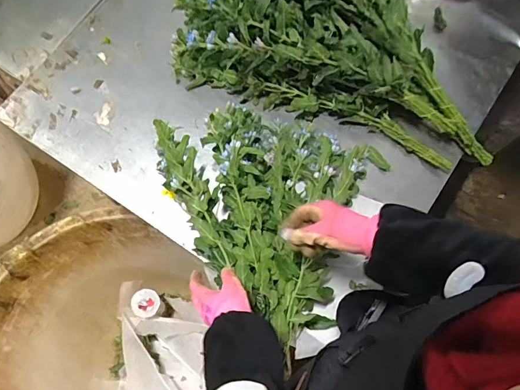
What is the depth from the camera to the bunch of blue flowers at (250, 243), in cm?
68.1
